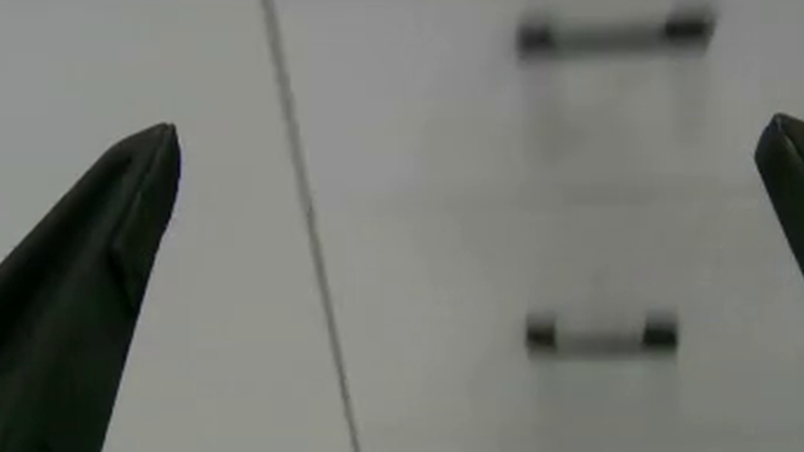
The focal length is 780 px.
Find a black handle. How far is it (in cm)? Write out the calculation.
Pixel: (549, 343)
Edge pixels: (526, 334), (678, 334)
Span in pixels = 678 - 526 = 152 px
True span ≈ 10.0 cm
Distance from the camera = focal length × true span / span in pixels = 780 × 10.0 / 152 = 51.3 cm
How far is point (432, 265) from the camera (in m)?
0.479
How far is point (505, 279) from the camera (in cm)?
48.3
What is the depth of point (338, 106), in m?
0.422
